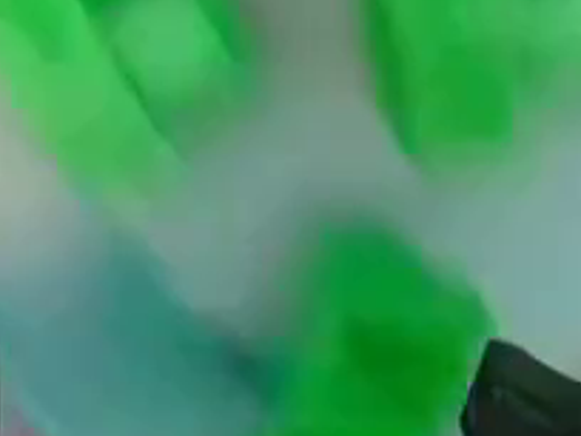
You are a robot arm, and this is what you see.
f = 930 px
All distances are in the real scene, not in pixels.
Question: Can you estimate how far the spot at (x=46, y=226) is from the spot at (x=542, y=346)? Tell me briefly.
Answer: Approximately 0.125 metres.

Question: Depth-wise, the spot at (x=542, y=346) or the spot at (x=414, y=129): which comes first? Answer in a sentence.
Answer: The closer one is the spot at (x=414, y=129).

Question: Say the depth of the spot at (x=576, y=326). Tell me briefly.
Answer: Estimated at 0.233 metres.

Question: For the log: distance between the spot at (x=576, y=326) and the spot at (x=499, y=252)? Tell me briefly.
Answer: About 0.030 metres apart.

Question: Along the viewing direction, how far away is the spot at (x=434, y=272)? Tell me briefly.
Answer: Approximately 0.224 metres.

